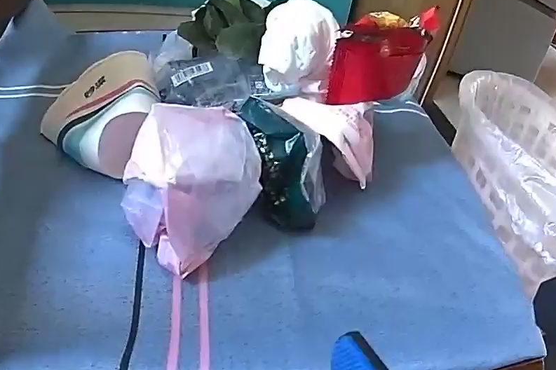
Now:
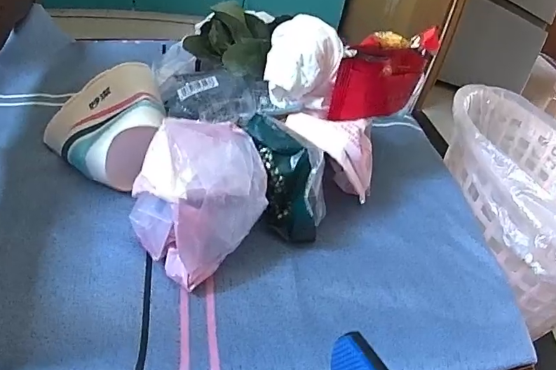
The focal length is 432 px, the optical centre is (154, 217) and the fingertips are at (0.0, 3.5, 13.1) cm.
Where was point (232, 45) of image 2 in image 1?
[226, 29]
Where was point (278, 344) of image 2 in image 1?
[273, 334]
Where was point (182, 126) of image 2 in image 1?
[173, 111]
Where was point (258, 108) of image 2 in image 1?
[253, 93]
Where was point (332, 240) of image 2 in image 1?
[332, 228]
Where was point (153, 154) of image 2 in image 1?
[143, 139]
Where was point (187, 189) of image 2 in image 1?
[176, 174]
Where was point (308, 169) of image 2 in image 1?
[304, 154]
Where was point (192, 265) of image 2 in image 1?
[184, 252]
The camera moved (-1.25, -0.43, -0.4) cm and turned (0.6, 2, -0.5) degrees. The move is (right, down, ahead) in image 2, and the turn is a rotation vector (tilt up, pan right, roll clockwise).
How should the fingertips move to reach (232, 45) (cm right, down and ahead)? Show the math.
Match in image 1: (226, 29)
Lens distortion: noticeable, but triangulation still works here
With the camera's turn undone = (226, 29) rotated by (-0.6, -2, 0.5) degrees = (212, 36)
Disparity in x = 212 − 232 = -20 px
Pixels from centre = 212 − 154 = 58 px
Depth = (focal length × move right − pixels from centre × move ahead) / disparity = (432 × (-1.25) − 58 × (-0.4)) / (-20) = (-540 − (-23.2)) / (-20) = -516.8 / (-20) = 25.8 cm
Right of the camera ≈ 5.0 cm
Down from the camera ≈ -11.1 cm
From the fingertips = (right, down, depth) − fingertips = (5.0, -11.1, 25.8) − (0.0, 3.5, 13.1) = (5.0, -14.6, 12.7) cm
If I closed now, would that point be between the fingertips? no
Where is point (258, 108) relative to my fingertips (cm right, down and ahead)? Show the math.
Match in image 1: (253, 93)
Lens distortion: small
With the camera's turn undone = (253, 93) rotated by (-0.6, -2, 0.5) degrees = (238, 100)
Disparity in x = 238 − 258 = -20 px
Pixels from centre = 238 − 154 = 84 px
Depth = (focal length × move right − pixels from centre × move ahead) / disparity = (432 × (-1.25) − 84 × (-0.4)) / (-20) = (-540 − (-33.6)) / (-20) = -506.4 / (-20) = 25.3 cm
Right of the camera ≈ 6.4 cm
Down from the camera ≈ -6.6 cm
From the fingertips = (right, down, depth) − fingertips = (6.4, -6.6, 25.3) − (0.0, 3.5, 13.1) = (6.4, -10.1, 12.2) cm
If I closed now, would that point be between the fingertips? no
